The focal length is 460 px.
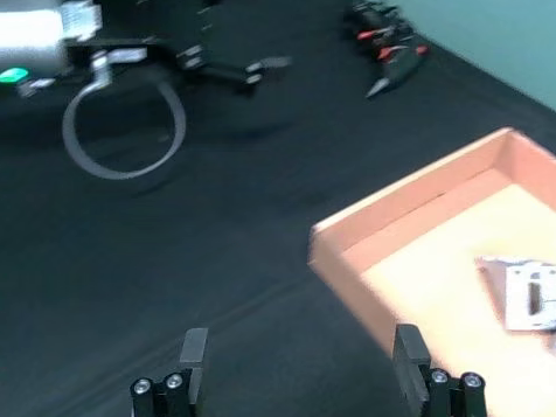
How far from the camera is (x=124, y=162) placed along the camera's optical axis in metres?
0.379

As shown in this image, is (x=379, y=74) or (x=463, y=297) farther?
(x=379, y=74)

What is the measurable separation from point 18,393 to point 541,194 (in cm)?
39.2

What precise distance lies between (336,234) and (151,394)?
0.197m

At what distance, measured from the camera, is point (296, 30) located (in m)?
0.553

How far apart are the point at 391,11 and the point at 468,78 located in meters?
0.114

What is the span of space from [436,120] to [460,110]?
0.035 meters

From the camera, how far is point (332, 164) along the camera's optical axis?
396 millimetres

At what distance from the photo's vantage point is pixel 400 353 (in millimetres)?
156

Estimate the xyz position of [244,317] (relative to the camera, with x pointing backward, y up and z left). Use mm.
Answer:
(-295, -68, 21)

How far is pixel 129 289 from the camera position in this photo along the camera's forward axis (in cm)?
30.2

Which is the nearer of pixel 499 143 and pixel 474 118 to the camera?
pixel 499 143

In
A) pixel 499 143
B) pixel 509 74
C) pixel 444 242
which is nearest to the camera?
pixel 444 242

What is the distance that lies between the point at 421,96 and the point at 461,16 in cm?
45.6

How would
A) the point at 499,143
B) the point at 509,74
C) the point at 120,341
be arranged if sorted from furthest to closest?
the point at 509,74
the point at 499,143
the point at 120,341

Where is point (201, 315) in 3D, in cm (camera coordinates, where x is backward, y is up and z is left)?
(-29.4, -6.8, 4.8)

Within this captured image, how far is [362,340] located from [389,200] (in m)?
0.099

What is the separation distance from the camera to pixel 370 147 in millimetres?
413

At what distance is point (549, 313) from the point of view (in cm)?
29.4

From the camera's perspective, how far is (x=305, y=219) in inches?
13.85

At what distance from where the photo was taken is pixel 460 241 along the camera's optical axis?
344mm

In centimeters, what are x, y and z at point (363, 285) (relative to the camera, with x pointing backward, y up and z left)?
(-27.2, -4.5, -5.0)

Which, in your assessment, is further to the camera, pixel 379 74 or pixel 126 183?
pixel 379 74
